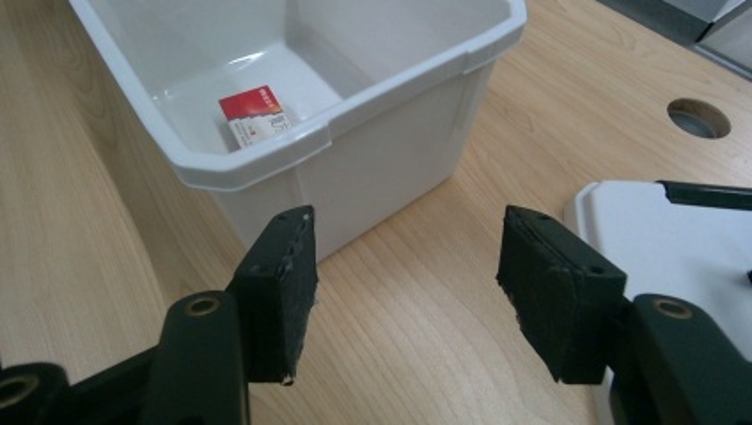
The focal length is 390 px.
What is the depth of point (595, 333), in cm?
7.1
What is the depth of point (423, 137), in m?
0.207
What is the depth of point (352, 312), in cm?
23.3
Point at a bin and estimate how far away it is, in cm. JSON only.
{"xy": [371, 66], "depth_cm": 32.2}
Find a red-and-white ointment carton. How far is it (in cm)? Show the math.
Pixel: (258, 119)
Edges: (229, 125), (279, 103)
Size in pixels = sqrt((279 - 229)^2 + (125 - 103)^2) = 55 px
True size: about 4.0 cm
Distance = focal length * true size / size in pixels = 390 * 4.0 / 55 = 28.4 cm
